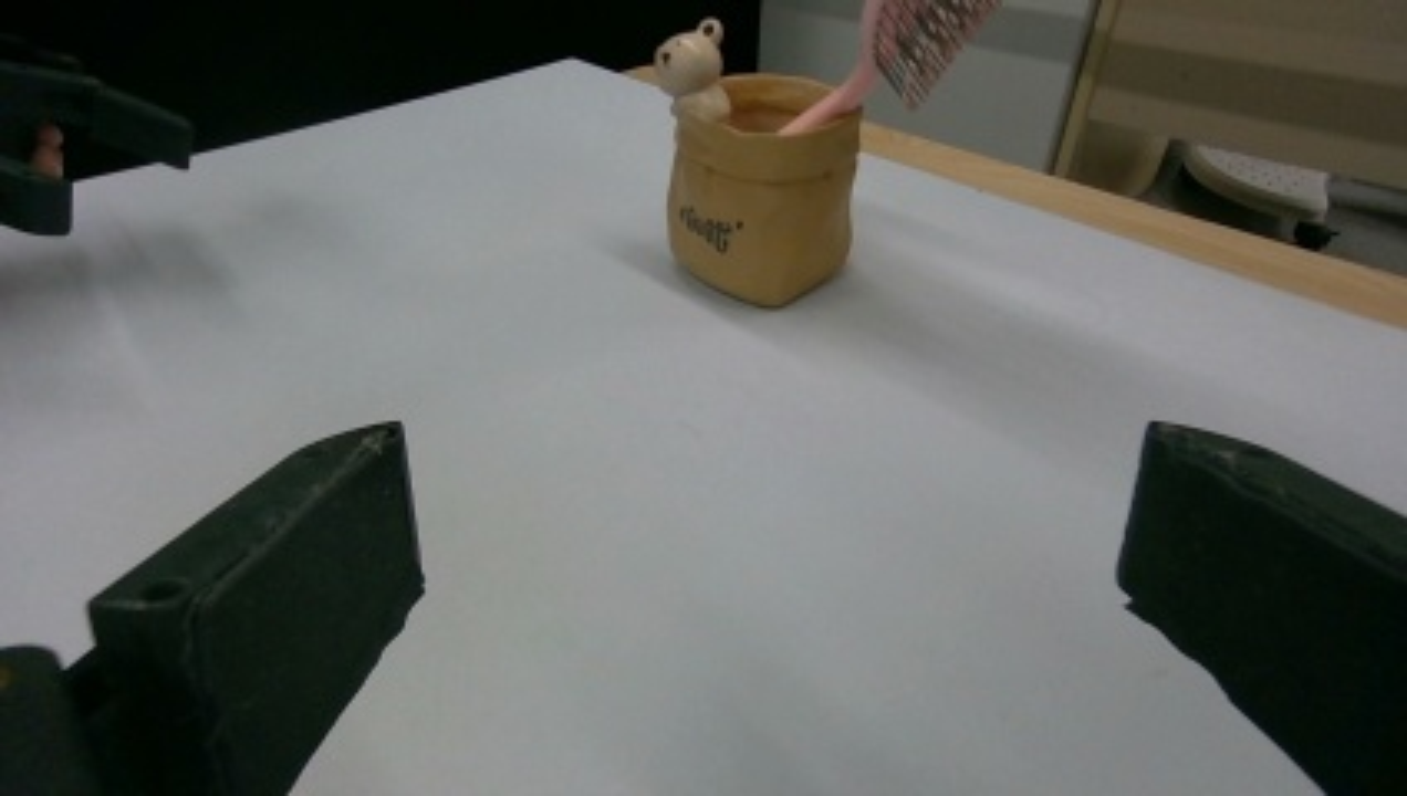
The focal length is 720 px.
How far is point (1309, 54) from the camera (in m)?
1.064
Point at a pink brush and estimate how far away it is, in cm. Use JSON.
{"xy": [904, 51], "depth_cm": 25.6}
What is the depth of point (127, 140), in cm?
33.6
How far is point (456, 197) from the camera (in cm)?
41.8
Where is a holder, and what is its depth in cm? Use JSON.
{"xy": [764, 190], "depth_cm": 28.0}
